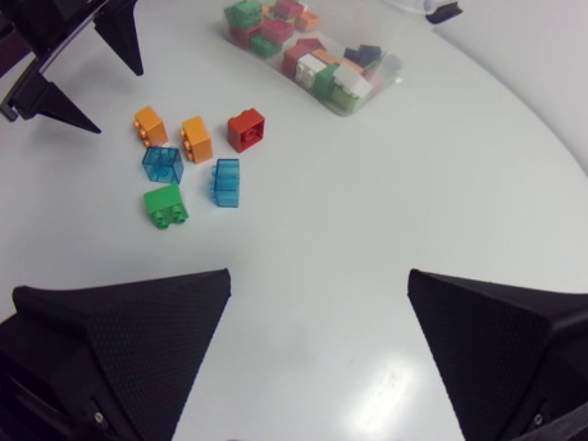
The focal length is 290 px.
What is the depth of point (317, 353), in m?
0.213
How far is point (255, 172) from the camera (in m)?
0.274
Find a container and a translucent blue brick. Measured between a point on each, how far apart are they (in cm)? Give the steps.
Container: pixel (336, 35), depth ≈ 24.8 cm
Translucent blue brick: pixel (224, 186), depth ≈ 22.8 cm
Difference in the image plane ≈ 17.4 cm
Depth difference = 24.8 − 22.8 = 2.0 cm
Total distance = √(difference in the image plane² + depth difference²) = √(17.4² + 2.0²) = 17.5 cm
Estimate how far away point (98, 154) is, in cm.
24.0
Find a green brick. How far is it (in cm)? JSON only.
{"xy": [164, 208], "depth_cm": 20.6}
